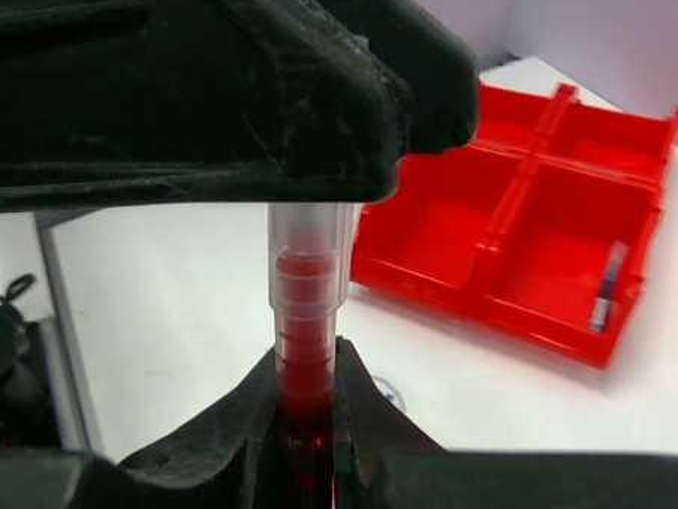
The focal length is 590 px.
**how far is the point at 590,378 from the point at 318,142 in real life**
Roughly 482 millimeters in a straight line.

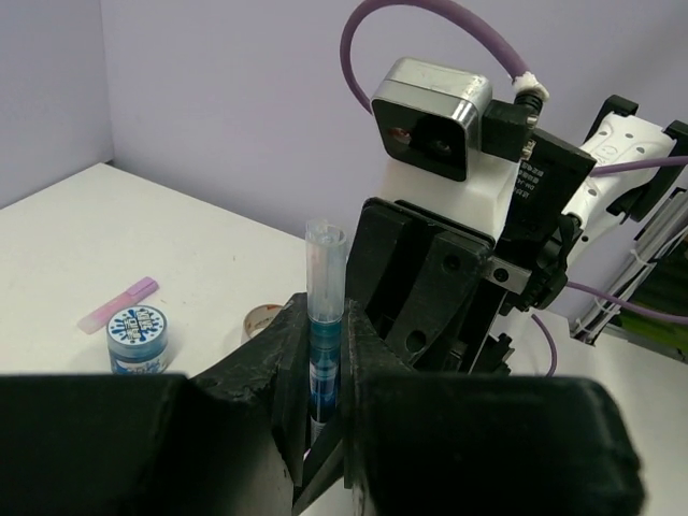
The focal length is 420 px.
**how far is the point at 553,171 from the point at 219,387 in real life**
Roughly 208 millimeters in a straight line.

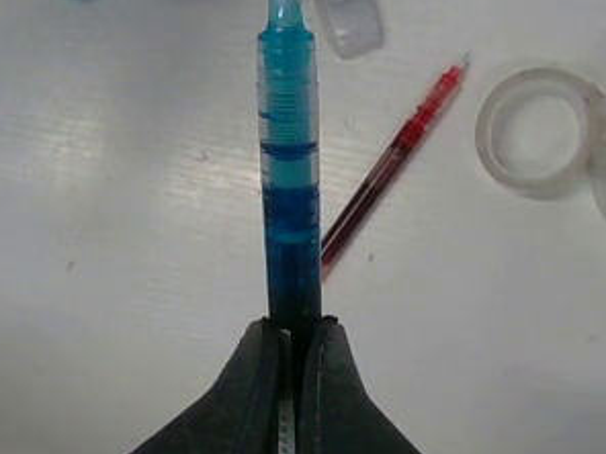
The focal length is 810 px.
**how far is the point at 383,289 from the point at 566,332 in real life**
Roughly 80 millimeters in a straight line.

